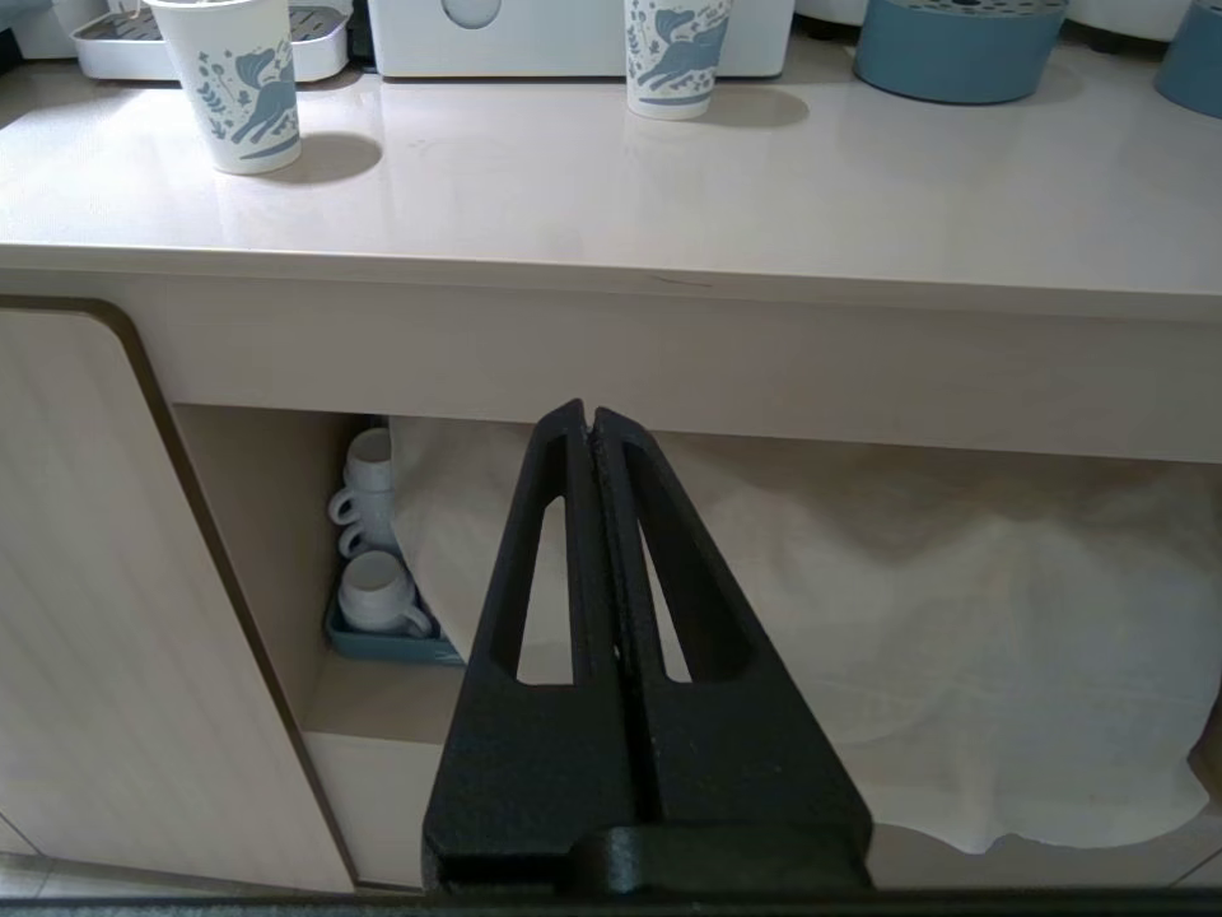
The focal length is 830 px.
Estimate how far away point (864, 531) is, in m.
0.671
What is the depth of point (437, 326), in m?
0.431
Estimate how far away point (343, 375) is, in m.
0.463
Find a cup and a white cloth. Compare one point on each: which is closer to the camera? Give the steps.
Cup: pixel (225, 36), depth ≈ 42.2 cm
White cloth: pixel (989, 590), depth ≈ 65.9 cm
Compare the depths: 42.2 < 65.9
Answer: cup
